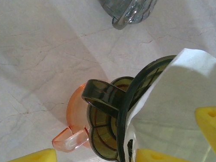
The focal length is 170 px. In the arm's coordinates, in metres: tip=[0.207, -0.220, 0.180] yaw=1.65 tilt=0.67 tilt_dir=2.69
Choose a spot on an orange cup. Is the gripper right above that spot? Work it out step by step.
Orange cup: pixel (72, 114)
Where the gripper would land: (52, 130)
Offset right in the image ≈ 0.027 m
Offset up in the image ≈ 0.022 m
Image right, in the arm's axes = (cos(yaw), sin(yaw)) = (cos(1.65), sin(1.65)) = (-0.079, 0.997)
Image up, in the arm's axes = (-sin(yaw), cos(yaw)) = (-0.997, -0.079)
Move = offset right · image right + offset up · image up = 0.027 · (-0.079, 0.997) + 0.022 · (-0.997, -0.079) = (-0.024, 0.025) m
Goal = tip + move = (0.207, -0.220) + (-0.024, 0.025) = (0.183, -0.195) m
Distance to move = √((-0.024)² + 0.025²) = 0.035 m
Lined up (within 0.02 m)? 0.035 ≥ 0.02, so no
